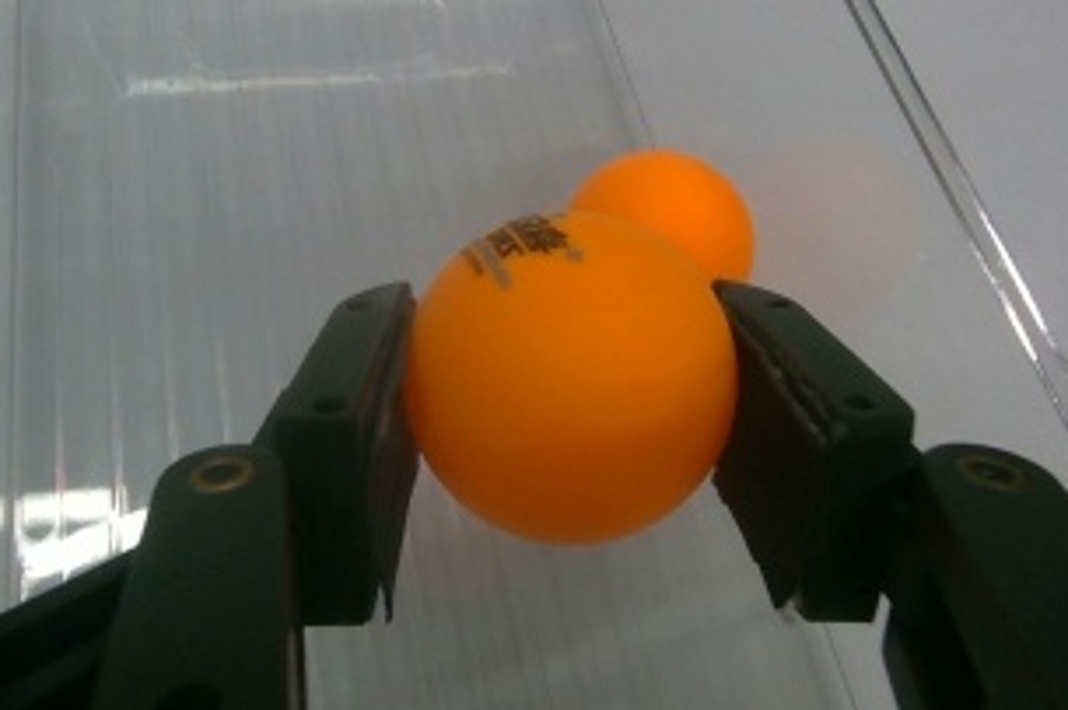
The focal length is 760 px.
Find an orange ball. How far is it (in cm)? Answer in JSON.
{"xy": [653, 187], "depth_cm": 14.4}
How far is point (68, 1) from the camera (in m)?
0.194
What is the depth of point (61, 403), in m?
0.155
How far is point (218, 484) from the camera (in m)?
0.069
